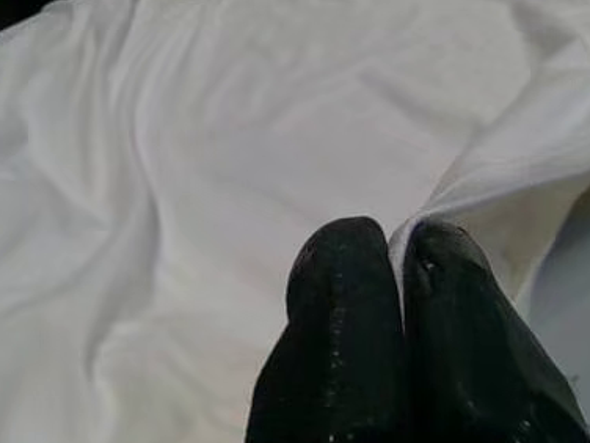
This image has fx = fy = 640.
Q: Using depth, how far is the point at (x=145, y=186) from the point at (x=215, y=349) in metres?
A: 0.131 metres.
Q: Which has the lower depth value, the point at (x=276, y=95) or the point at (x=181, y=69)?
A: The point at (x=276, y=95).
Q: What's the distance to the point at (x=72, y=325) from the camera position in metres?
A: 0.200 metres.
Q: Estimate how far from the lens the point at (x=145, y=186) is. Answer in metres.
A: 0.299 metres.
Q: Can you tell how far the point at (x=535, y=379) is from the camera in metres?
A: 0.063 metres.
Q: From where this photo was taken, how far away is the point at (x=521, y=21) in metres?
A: 0.329 metres.
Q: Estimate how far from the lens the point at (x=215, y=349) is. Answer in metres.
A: 0.188 metres.
